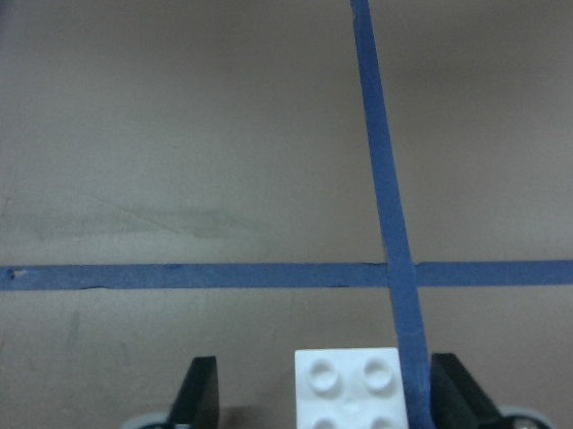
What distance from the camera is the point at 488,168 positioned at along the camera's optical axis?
208 mm

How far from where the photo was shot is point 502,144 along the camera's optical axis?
215mm

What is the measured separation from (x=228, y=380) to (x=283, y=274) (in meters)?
0.043

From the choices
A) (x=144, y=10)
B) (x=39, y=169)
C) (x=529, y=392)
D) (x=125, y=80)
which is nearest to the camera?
(x=529, y=392)

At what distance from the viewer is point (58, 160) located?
21.1 centimetres

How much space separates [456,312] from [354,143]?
8.5 cm

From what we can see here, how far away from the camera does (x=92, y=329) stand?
0.172m

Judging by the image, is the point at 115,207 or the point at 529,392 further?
the point at 115,207

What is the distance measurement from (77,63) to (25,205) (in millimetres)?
86

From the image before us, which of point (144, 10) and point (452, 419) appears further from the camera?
point (144, 10)

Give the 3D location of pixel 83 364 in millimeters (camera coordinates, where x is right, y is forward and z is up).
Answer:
(-70, 166, -52)

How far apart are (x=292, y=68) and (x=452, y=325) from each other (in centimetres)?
14.5

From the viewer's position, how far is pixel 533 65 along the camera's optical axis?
0.241m

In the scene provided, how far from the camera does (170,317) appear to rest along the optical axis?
0.572ft

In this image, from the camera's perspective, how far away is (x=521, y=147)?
8.43 inches

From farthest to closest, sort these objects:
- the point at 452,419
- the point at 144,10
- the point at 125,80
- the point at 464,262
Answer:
the point at 144,10 > the point at 125,80 > the point at 464,262 > the point at 452,419

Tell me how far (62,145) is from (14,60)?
0.069 m

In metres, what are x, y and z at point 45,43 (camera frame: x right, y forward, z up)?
(-0.128, 0.251, 0.091)

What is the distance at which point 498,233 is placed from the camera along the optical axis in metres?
0.192

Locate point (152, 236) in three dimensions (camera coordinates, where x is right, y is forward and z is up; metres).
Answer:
(-0.054, 0.192, -0.009)

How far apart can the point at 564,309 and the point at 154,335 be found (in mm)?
149

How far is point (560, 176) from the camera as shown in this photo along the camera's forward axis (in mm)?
206

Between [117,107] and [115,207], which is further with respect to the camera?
[117,107]
